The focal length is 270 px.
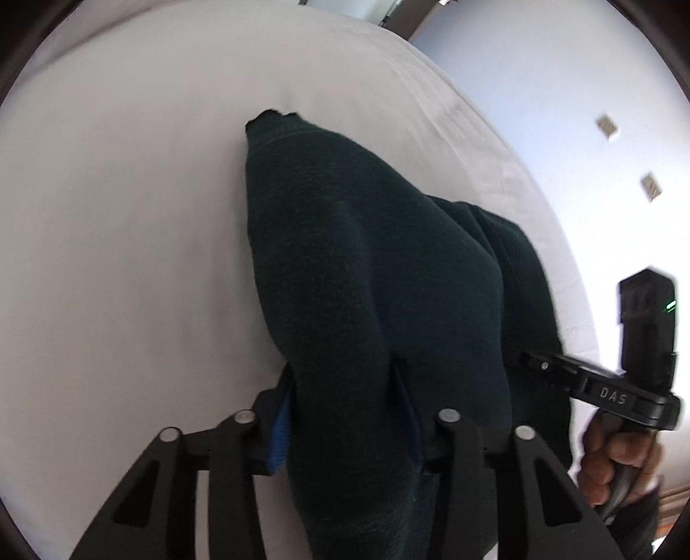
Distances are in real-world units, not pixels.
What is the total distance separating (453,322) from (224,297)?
0.421 feet

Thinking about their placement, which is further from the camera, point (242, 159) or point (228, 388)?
point (242, 159)

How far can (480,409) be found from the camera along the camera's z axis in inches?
5.05

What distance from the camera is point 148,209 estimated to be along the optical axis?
5.09 inches

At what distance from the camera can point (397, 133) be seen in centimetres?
25.6

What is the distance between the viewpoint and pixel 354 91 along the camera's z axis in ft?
0.87

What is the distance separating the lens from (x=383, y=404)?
10.1 cm

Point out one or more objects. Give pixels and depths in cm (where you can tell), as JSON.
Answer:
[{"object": "dark green knitted garment", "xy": [367, 259]}, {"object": "white bed sheet", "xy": [130, 216], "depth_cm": 12.3}]

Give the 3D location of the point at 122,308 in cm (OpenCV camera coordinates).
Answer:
(-12.3, 0.6, 10.8)

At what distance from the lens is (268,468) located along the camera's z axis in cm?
6.3

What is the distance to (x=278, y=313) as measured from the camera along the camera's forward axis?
0.11 m

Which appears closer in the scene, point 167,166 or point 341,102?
point 167,166

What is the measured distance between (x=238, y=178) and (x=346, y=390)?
15.5 cm

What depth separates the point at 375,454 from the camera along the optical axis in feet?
0.30

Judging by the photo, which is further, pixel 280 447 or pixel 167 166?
pixel 167 166

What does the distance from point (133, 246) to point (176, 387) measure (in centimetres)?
8.7

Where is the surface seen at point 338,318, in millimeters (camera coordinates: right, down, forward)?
(-3, 8, 102)
